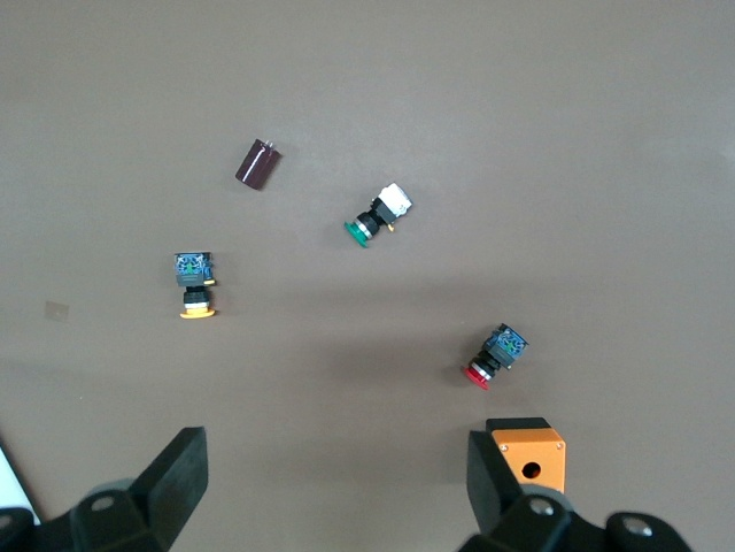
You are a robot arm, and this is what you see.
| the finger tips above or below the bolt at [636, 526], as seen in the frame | above |
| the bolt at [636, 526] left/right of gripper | right |
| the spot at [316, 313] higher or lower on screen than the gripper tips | higher |
